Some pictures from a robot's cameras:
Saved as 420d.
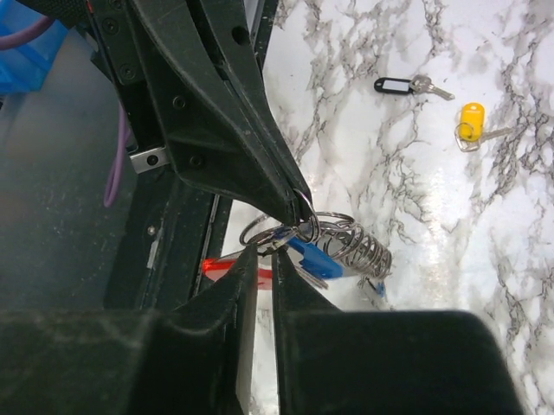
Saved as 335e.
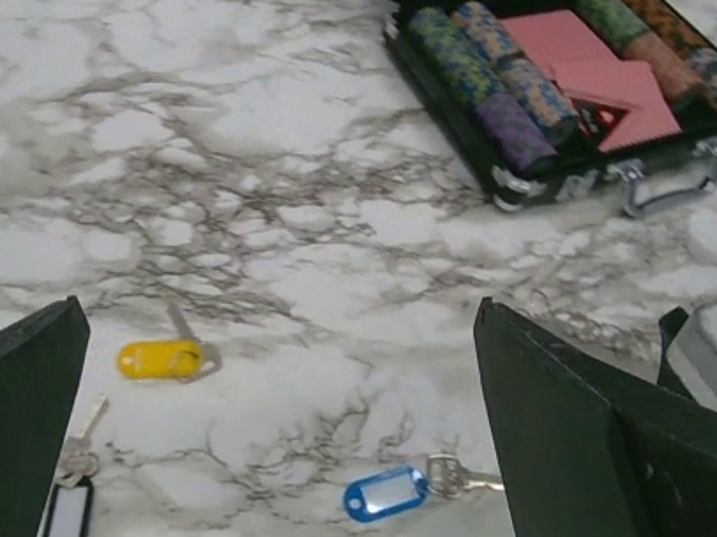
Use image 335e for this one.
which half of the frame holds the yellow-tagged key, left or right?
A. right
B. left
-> B. left
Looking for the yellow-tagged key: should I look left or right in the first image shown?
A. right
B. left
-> A. right
